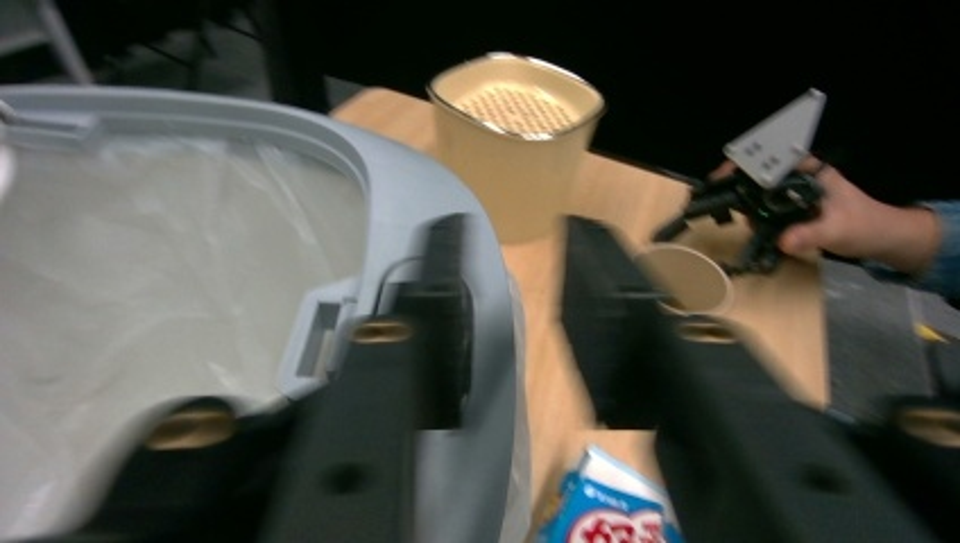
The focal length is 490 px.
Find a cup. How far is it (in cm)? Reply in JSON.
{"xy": [517, 111], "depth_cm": 46.9}
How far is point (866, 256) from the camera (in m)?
0.445
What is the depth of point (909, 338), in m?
1.361
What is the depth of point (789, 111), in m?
0.400
